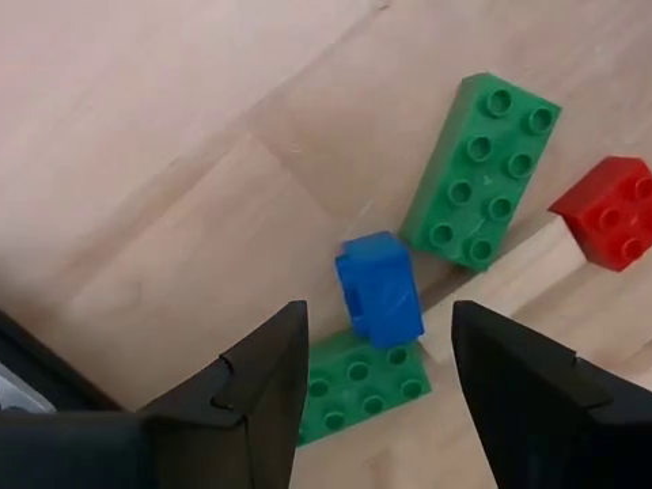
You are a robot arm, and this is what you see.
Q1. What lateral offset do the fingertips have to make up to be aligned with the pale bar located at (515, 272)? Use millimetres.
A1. 60 millimetres right

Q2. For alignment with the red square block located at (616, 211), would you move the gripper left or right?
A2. right

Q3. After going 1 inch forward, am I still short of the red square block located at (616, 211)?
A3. yes

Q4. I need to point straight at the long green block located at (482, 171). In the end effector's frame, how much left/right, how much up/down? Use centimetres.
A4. 4.1 centimetres right, then 2.8 centimetres up

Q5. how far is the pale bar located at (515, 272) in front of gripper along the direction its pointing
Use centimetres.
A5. approximately 6.0 centimetres

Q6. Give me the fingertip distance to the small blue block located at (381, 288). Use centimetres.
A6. approximately 3.9 centimetres

